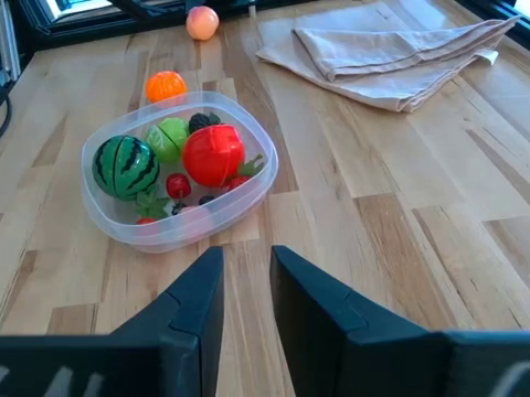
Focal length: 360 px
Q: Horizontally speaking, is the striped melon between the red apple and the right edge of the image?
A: no
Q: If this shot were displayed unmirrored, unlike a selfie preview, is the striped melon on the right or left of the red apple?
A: left
